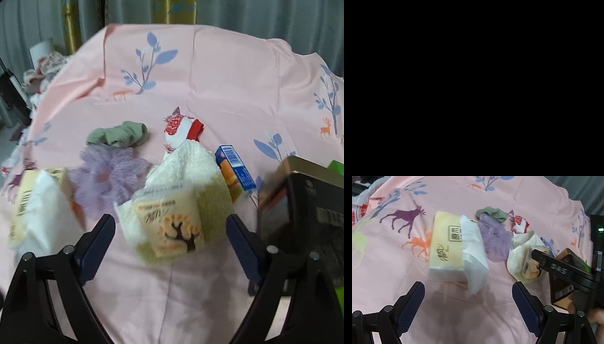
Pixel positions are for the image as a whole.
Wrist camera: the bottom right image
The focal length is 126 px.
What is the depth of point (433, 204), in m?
0.306
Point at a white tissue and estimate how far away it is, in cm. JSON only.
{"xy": [474, 251], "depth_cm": 19.0}
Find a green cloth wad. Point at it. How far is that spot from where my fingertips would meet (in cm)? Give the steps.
Where the fingertips would meet: pixel (468, 281), depth ~ 13.1 cm
Green cloth wad: pixel (494, 213), depth ~ 29.8 cm
Ahead = object depth - fingertip depth = 29.8 - 13.1 = 16.7 cm
Right of the fingertips ~ 6.2 cm
Down from the fingertips ~ -12.2 cm
Straight-line distance = sqrt(ahead**2 + right**2 + down**2) = sqrt(16.7**2 + 6.2**2 + (-12.2)**2) = 21.6 cm
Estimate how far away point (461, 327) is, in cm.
16.4
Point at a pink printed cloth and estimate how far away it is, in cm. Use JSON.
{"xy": [450, 323], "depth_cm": 16.2}
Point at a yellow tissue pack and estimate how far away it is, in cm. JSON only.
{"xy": [445, 243], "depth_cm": 18.3}
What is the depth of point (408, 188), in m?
0.316
